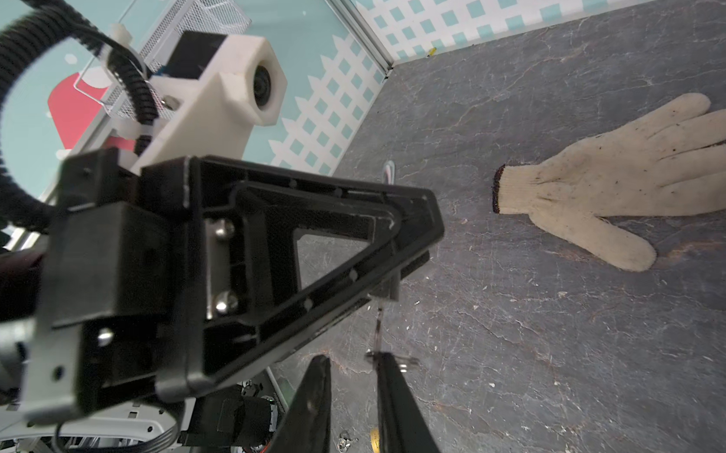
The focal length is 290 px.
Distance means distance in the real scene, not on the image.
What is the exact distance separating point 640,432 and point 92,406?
340 mm

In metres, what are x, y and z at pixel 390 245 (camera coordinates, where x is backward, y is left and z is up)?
(-0.092, -0.008, -0.005)

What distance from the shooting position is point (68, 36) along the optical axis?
0.105 m

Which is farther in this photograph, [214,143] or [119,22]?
[119,22]

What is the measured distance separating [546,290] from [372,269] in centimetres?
29.8

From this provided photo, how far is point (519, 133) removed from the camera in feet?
1.360

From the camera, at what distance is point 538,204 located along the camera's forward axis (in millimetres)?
349

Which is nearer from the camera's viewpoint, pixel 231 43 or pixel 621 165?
pixel 231 43

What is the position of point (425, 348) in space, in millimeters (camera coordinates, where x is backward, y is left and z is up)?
(-378, -77, -142)

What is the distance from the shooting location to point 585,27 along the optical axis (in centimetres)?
41.2

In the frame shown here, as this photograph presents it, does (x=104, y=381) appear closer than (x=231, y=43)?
Yes

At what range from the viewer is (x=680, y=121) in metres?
0.292

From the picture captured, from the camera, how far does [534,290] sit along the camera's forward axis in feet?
1.060

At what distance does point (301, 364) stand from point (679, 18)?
26.59 inches

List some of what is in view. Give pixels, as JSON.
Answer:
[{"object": "thin metal key", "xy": [379, 325]}]

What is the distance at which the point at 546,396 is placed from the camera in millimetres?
282

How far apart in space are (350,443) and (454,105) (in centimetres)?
52.2

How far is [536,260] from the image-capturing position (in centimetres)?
33.3
